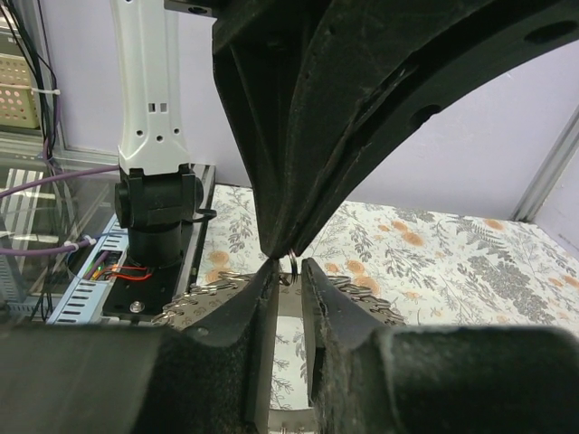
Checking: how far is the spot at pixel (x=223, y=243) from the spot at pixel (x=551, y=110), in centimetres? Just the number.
70.3

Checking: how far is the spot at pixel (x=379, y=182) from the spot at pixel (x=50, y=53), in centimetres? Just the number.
65.4

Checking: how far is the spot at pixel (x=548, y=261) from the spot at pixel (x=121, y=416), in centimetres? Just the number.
80.2

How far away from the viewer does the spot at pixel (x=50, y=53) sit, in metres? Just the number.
0.585

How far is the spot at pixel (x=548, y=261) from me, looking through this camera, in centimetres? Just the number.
65.7

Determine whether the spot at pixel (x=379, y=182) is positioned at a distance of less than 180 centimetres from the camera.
Yes

